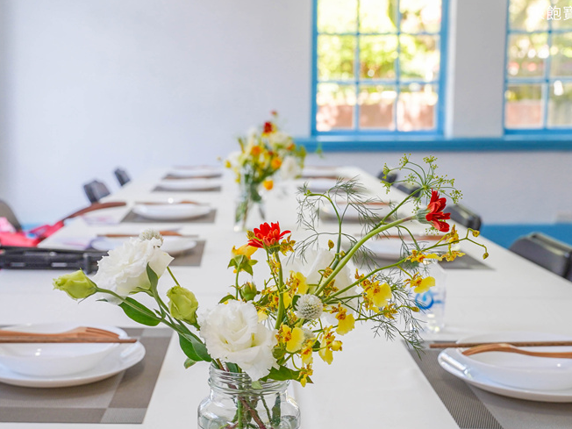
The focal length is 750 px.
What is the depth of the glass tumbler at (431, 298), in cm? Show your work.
Opposite edges: (430, 264), (430, 335)
Actual size ~ 14.1 cm
Size in the image = 335 - 264 = 71 px
Distance = focal length * actual size / size in the image = 750 * 14.1 / 71 = 148.9 cm
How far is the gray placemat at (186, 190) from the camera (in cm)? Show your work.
Opposite edges: (152, 189), (221, 189)
Actual size ~ 34.8 cm
Size in the image = 221 - 152 = 69 px
Distance = focal length * actual size / size in the image = 750 * 34.8 / 69 = 378.3 cm
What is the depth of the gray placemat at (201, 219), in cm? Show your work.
Opposite edges: (122, 218), (215, 216)
Actual size ~ 35.6 cm
Size in the image = sqrt((215 - 122)**2 + (218 - 216)**2) = 93 px
Distance = focal length * actual size / size in the image = 750 * 35.6 / 93 = 287.1 cm
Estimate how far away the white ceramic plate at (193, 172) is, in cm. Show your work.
Opposite edges: (167, 173), (222, 171)
Actual size ~ 33.3 cm
Size in the image = sqrt((222 - 167)**2 + (173 - 171)**2) = 55 px
Distance = focal length * actual size / size in the image = 750 * 33.3 / 55 = 454.1 cm
